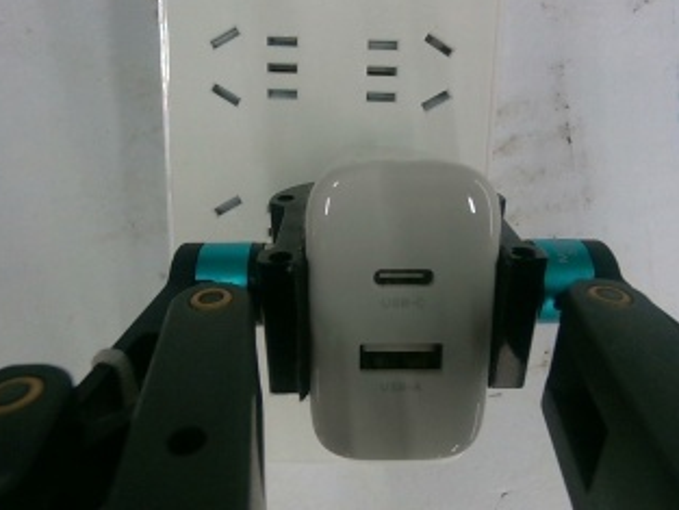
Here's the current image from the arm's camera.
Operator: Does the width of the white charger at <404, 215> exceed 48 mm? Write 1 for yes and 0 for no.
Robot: 0
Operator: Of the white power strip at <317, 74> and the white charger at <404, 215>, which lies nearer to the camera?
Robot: The white charger.
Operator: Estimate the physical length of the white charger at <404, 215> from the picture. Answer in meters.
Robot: 0.058 m.
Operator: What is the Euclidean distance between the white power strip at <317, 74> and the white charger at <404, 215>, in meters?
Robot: 0.057 m.
